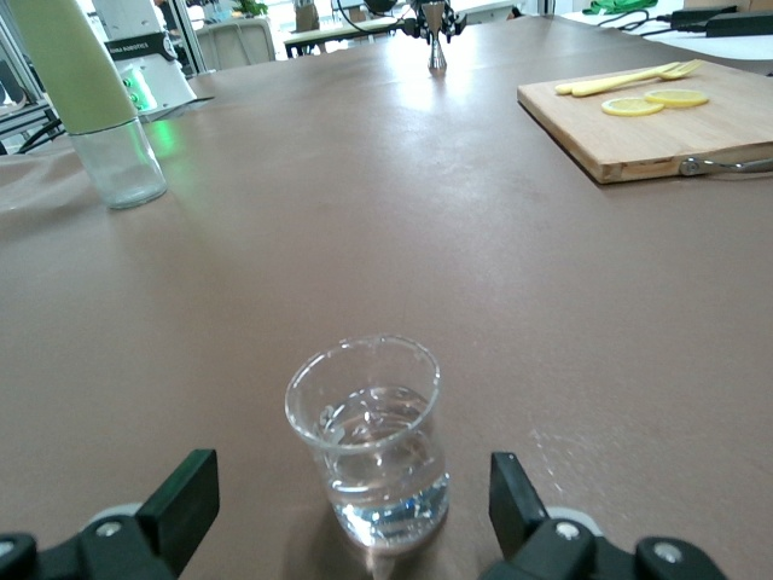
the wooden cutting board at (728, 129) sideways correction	right by 30 cm
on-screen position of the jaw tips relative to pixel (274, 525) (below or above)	above
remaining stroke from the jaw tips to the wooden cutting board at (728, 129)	24 cm
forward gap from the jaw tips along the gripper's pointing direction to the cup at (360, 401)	4 cm
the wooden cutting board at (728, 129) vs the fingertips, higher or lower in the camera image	higher
